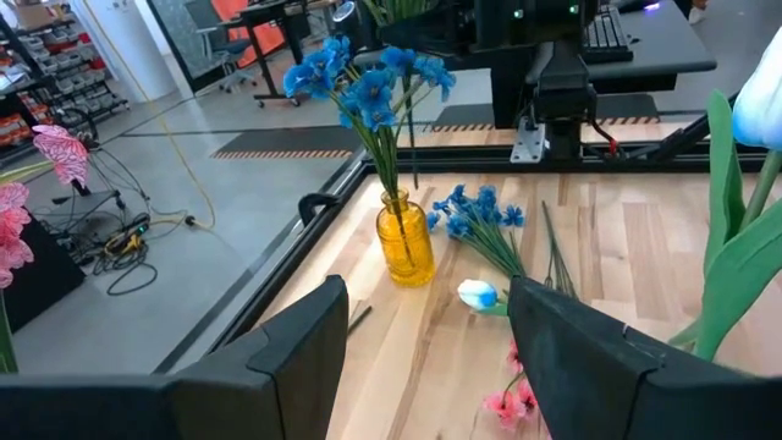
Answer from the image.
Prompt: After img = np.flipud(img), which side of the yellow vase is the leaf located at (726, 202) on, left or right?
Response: Right

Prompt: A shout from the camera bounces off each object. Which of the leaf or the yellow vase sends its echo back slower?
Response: The yellow vase

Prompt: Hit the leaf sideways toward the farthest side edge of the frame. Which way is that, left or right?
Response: Left

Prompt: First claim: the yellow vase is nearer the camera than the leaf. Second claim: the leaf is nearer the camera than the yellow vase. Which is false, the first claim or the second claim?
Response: The first claim

